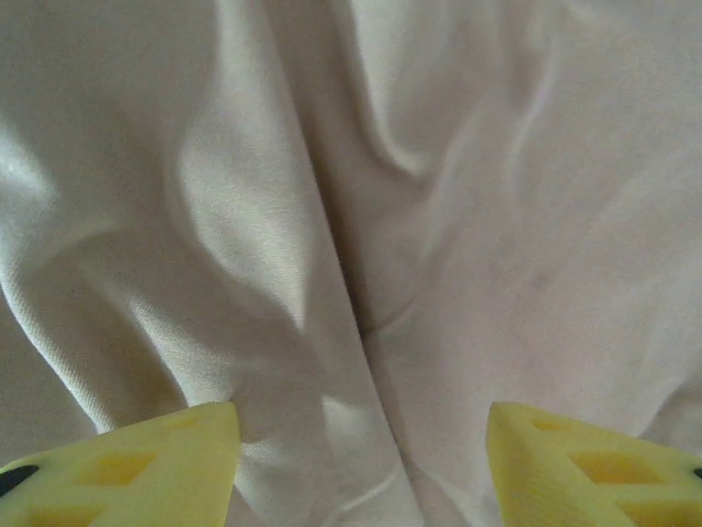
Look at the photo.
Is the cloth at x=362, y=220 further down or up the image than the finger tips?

Up

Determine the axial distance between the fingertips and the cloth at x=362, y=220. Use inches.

About 1.1 in

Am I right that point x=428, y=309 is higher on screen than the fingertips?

Yes

